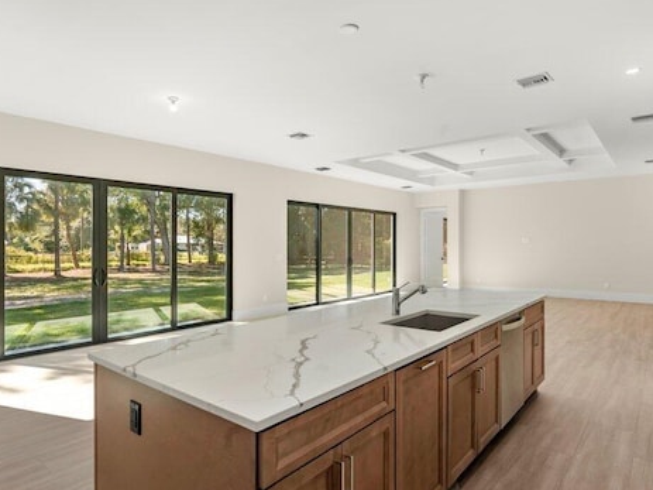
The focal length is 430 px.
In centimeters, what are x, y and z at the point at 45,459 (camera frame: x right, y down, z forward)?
(-166, 127, 243)

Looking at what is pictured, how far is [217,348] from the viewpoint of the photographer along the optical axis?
1.77 m

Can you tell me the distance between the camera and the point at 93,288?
5.15m

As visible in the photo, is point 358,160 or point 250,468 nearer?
point 250,468

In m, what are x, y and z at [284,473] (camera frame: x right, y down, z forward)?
(-0.11, 0.61, 1.12)

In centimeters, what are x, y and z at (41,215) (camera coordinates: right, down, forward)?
(-324, -33, 477)

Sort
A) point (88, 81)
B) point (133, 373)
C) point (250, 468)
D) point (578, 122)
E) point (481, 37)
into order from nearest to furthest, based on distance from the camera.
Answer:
point (250, 468) → point (133, 373) → point (481, 37) → point (88, 81) → point (578, 122)

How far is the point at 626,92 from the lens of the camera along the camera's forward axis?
4.23 m

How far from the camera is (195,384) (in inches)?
50.9

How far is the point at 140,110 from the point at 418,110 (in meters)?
2.92

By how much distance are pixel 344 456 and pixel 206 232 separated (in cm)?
560

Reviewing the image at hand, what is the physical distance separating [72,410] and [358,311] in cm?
233

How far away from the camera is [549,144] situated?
6768 mm

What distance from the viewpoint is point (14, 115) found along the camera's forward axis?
14.7ft

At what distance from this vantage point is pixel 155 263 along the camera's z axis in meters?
5.80

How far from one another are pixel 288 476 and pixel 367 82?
3436 millimetres

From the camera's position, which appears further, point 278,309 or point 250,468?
point 278,309

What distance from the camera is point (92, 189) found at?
17.1 feet

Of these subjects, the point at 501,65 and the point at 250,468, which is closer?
the point at 250,468

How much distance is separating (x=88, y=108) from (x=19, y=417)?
2969mm

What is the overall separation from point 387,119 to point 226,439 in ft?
14.5

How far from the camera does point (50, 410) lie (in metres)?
3.13

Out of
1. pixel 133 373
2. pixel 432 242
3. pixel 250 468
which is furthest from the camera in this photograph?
pixel 432 242
